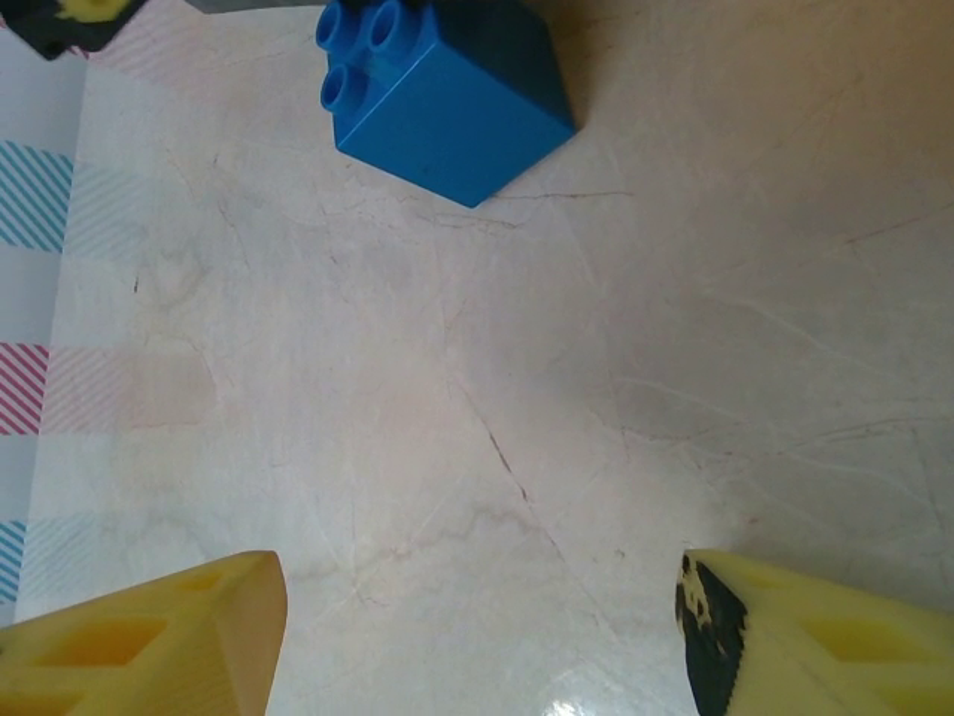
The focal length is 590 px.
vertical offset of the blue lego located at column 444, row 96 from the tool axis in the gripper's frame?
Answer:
It's 0.069 m up in the gripper's frame.
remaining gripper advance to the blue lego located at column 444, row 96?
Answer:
About 0.049 m along the axis.
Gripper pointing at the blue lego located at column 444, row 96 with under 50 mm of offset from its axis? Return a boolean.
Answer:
False
